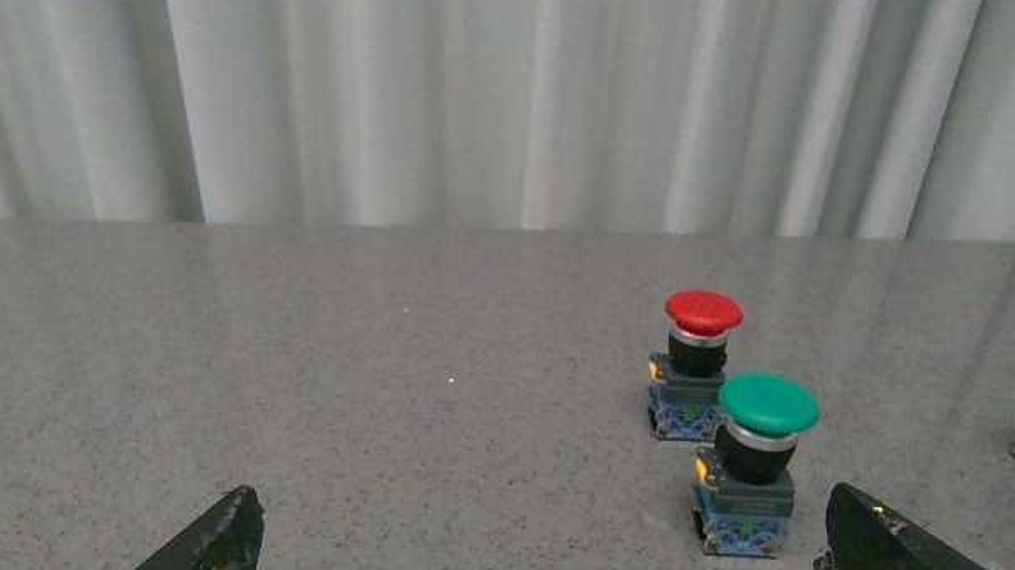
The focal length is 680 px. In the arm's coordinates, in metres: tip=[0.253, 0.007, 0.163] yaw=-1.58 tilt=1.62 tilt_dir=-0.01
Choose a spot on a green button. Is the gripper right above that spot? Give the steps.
Green button: pixel (768, 404)
Going straight down, the gripper lands: below the image
Error right in the image ≈ 0.106 m
Error up in the image ≈ 0.140 m
Image right, in the arm's axes = (cos(yaw), sin(yaw)) = (cos(-1.58), sin(-1.58)) = (-0.009, -1.000)
Image up, in the arm's axes = (-sin(yaw), cos(yaw)) = (1.000, -0.009)
Move = error right * image right + error up * image up = 0.106 * (-0.009, -1.000) + 0.140 * (1.000, -0.009) = (0.139, -0.107) m
Goal = tip + move = (0.253, 0.007) + (0.139, -0.107) = (0.392, -0.100) m
Length of the move = sqrt(0.139^2 + (-0.107)^2) = 0.175 m
Lined up (within 0.02 m)? 0.175 >= 0.02, so no
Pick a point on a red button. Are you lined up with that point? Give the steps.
Red button: pixel (700, 311)
Going straight down, the gripper lands: below the image
Error right in the image ≈ 0.107 m
Error up in the image ≈ 0.230 m
Image right, in the arm's axes = (cos(yaw), sin(yaw)) = (cos(-1.58), sin(-1.58)) = (-0.009, -1.000)
Image up, in the arm's axes = (-sin(yaw), cos(yaw)) = (1.000, -0.009)
Move = error right * image right + error up * image up = 0.107 * (-0.009, -1.000) + 0.230 * (1.000, -0.009) = (0.229, -0.109) m
Goal = tip + move = (0.253, 0.007) + (0.229, -0.109) = (0.482, -0.102) m
Length of the move = sqrt(0.229^2 + (-0.109)^2) = 0.254 m
Lined up (within 0.02 m)? 0.254 >= 0.02, so no
